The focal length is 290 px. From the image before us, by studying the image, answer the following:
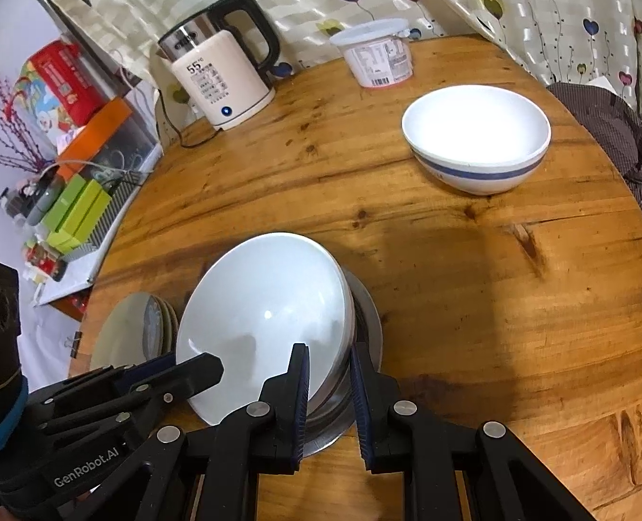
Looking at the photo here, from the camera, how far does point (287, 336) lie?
172 millimetres

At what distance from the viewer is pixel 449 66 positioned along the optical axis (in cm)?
34.4

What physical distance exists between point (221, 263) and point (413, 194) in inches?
6.41

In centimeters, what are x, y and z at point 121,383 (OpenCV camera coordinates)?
(-12.2, 7.2, 13.5)

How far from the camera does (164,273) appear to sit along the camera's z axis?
0.331 m

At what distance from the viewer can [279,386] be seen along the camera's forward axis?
0.089 m

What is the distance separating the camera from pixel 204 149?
0.498 metres

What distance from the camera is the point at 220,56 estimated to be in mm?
393

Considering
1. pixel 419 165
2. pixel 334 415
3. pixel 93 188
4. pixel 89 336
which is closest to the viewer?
pixel 334 415

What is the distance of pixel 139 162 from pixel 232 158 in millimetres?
499

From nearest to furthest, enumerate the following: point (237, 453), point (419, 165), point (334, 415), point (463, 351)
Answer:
1. point (237, 453)
2. point (334, 415)
3. point (463, 351)
4. point (419, 165)

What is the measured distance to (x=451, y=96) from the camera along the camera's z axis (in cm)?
20.0

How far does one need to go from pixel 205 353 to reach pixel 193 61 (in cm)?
48.8

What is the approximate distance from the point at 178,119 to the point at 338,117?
21.17 inches

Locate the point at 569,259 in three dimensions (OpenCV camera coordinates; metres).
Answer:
(0.173, -0.004, 0.149)

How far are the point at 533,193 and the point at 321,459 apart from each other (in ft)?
0.825

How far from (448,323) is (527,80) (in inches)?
14.30

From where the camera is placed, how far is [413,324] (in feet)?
0.585

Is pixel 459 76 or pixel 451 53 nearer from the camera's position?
pixel 459 76

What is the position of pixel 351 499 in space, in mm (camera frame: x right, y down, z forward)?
(18, 141, 130)

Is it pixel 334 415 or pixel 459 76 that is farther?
pixel 459 76

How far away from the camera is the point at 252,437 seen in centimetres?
6.7
